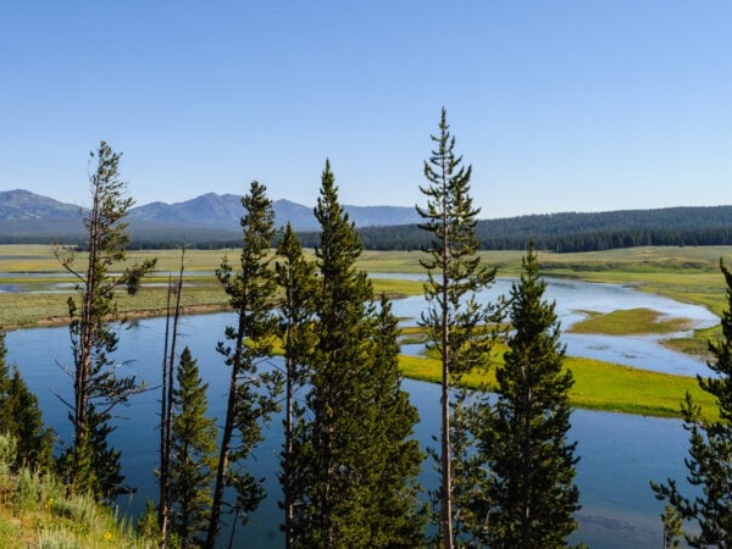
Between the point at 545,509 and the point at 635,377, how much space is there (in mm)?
43739

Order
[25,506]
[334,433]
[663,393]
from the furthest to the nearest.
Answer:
1. [663,393]
2. [334,433]
3. [25,506]

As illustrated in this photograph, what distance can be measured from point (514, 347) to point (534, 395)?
2.35m

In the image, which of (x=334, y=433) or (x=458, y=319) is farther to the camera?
(x=334, y=433)

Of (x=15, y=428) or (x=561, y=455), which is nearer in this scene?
(x=561, y=455)

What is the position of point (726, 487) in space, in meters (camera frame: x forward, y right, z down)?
(23.65, 14.06, 8.30)

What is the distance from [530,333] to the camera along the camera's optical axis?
26.5 meters

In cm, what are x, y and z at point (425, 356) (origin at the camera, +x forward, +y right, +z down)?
(7712, 745, 1032)

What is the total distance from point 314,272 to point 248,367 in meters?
5.82

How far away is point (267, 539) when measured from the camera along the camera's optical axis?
35715 mm

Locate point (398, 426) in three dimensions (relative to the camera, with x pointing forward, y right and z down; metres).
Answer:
(32.77, 1.74, 8.08)

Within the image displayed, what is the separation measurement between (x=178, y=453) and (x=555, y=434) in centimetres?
2174

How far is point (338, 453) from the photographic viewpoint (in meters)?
28.7

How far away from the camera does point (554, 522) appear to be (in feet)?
85.2

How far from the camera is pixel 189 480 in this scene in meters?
33.2

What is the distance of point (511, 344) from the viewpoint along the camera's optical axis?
26.3 metres

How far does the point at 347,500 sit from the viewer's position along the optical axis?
28.0 meters

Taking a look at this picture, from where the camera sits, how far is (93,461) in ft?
108

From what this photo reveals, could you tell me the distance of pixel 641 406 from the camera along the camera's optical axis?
5542cm

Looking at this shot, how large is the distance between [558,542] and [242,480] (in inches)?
610

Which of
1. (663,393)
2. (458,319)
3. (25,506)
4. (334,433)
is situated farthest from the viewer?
(663,393)

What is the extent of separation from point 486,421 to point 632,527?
15.5 meters

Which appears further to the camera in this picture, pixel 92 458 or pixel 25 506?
pixel 92 458
